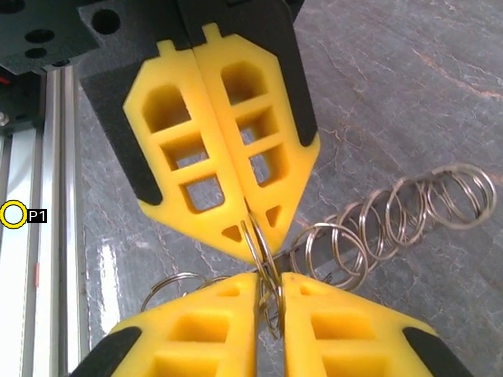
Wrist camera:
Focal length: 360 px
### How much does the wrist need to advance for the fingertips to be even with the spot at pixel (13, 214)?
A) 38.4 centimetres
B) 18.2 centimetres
B

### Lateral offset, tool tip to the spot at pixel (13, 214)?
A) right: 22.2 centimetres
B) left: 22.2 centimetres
B

